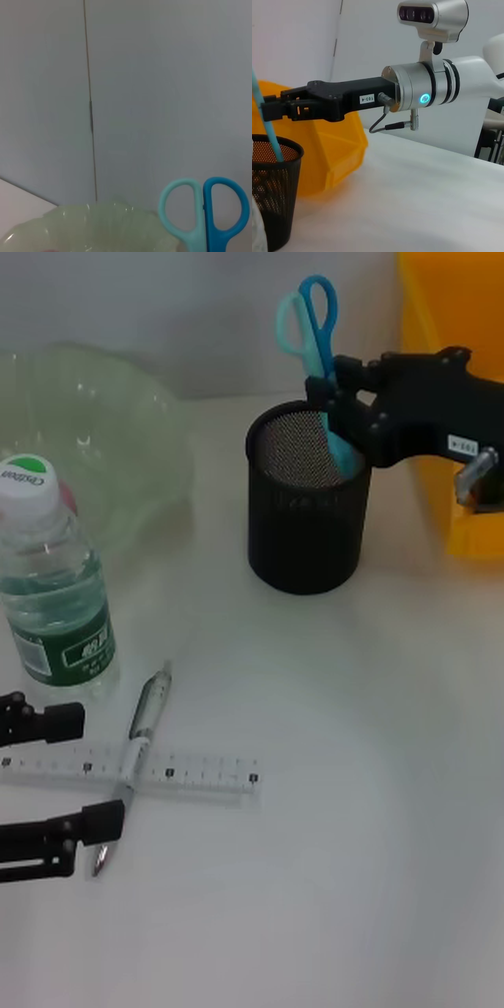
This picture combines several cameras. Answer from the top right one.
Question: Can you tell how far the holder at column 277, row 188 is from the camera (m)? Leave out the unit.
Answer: 0.355

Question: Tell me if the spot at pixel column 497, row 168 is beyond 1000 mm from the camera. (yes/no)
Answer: No

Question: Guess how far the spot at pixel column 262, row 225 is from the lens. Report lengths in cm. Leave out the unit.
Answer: 20.5

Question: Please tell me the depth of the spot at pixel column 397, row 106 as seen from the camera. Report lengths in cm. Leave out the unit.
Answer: 39.9

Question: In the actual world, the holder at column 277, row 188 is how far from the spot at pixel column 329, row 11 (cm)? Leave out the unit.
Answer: 54.9

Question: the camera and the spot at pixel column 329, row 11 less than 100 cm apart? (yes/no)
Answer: Yes

